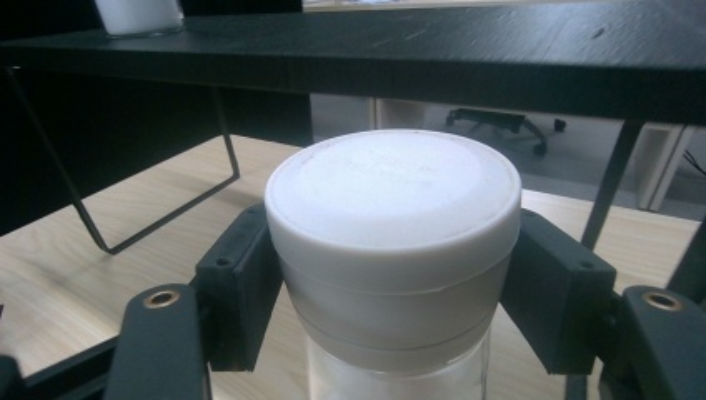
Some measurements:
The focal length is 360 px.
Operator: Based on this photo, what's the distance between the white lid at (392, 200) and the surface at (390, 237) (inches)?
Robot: around 0.4 inches
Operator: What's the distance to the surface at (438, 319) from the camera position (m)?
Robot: around 0.064 meters
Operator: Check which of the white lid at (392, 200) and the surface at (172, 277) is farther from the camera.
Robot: the surface at (172, 277)
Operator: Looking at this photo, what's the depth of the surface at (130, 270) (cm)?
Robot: around 38.4 centimeters
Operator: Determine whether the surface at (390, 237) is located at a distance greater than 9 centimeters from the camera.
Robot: nope
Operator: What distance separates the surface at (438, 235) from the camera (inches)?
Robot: around 2.2 inches
